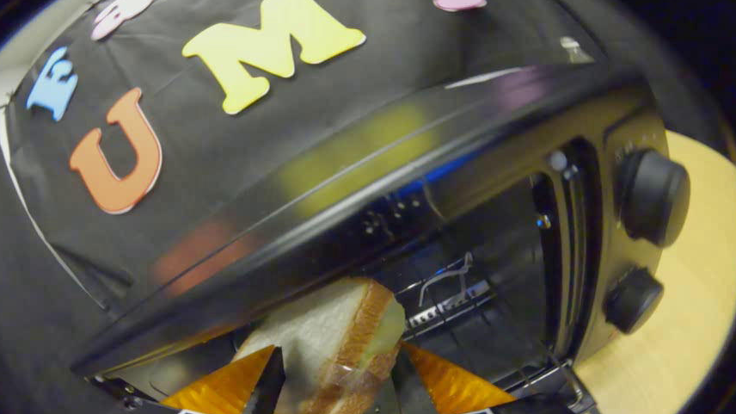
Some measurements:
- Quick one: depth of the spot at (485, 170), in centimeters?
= 6.6
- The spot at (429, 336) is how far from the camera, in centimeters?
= 21.0
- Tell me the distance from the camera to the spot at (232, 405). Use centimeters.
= 6.5
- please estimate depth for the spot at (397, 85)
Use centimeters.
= 51.5
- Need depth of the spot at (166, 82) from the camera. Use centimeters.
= 48.1
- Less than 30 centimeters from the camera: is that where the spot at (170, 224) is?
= No
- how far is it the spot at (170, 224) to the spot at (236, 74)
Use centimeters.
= 41.3
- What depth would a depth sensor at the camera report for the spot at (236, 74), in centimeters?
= 49.6
